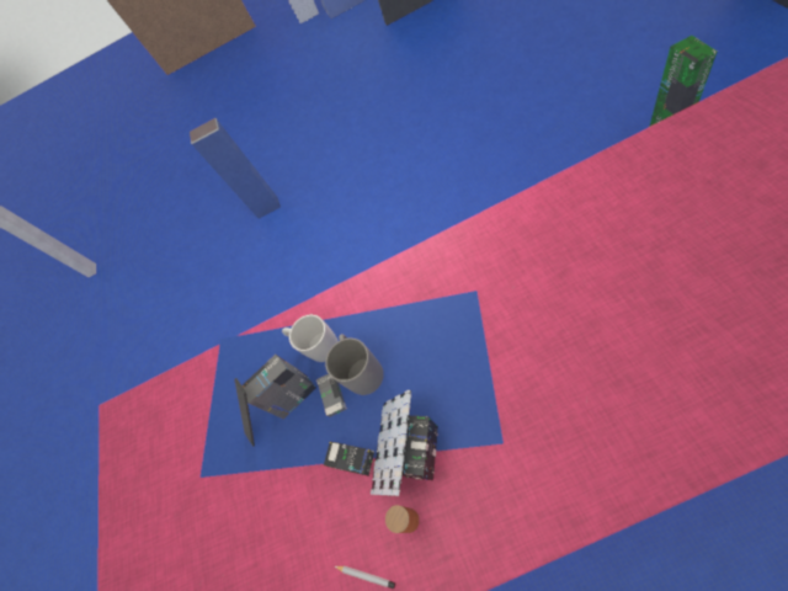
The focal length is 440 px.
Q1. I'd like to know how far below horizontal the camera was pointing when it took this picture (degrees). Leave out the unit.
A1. 57

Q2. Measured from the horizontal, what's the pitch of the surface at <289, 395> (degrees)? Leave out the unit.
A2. 90

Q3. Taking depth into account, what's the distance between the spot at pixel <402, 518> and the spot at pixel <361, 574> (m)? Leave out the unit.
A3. 0.144

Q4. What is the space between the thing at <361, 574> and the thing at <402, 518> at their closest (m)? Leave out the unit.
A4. 0.078

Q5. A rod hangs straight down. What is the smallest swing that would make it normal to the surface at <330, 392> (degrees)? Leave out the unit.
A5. 1

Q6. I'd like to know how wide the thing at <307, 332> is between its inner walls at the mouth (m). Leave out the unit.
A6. 0.079

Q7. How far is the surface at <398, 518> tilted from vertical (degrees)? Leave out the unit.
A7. 90

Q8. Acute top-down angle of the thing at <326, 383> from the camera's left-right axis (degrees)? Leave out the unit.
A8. 69

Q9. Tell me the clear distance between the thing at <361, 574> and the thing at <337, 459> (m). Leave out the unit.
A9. 0.156

